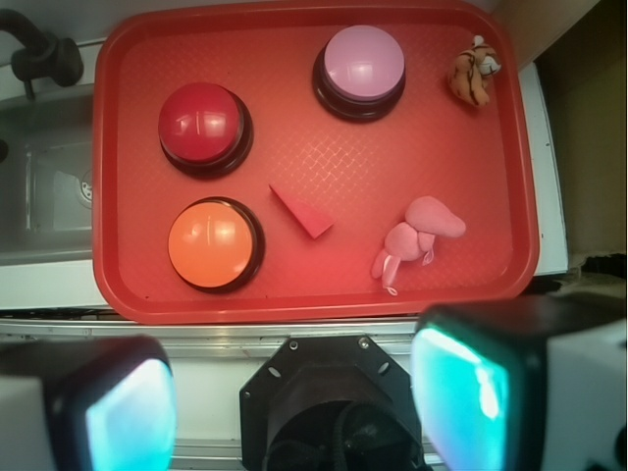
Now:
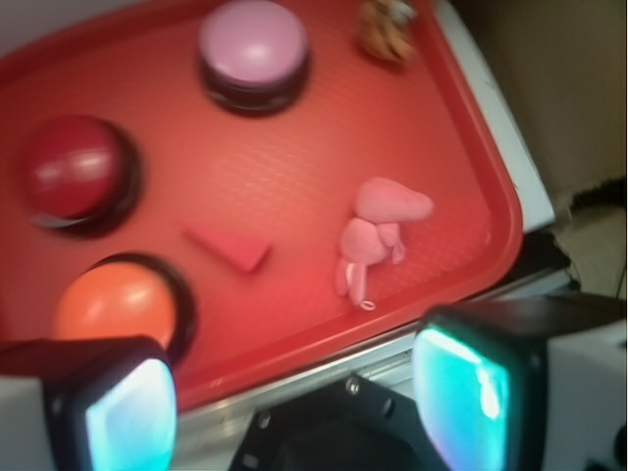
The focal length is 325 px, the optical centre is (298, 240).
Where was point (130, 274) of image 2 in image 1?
[226, 214]
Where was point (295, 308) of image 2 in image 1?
[336, 276]
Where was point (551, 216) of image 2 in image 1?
[564, 269]
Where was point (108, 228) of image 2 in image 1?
[214, 175]
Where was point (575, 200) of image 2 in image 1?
[587, 262]
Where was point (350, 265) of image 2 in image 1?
[389, 256]
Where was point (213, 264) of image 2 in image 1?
[285, 225]
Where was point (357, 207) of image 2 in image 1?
[407, 214]
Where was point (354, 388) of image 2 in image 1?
[364, 345]
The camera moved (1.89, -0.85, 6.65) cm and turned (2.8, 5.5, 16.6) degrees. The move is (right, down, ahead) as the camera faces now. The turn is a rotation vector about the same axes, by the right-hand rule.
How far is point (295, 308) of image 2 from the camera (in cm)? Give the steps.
In image 1: (336, 276)
Lens distortion: small
Corrected for the turn = (336, 276) rotated by (-2.8, -5.5, -16.6) degrees = (316, 284)
Shift in y = 284 - 308 = -24 px
Pixels from centre = 284 - 240 = 44 px
Depth = (focal length * move down - pixels from centre * move ahead) / shift = (325 * (-0.85) - 44 * 6.65) / (-24) = (-276.25 - 292.6) / (-24) = -568.85 / (-24) = 23.7 cm
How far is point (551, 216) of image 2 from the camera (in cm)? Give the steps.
In image 1: (564, 269)
Lens distortion: too large to triangulate
Depth by eye ~ 25.9 cm
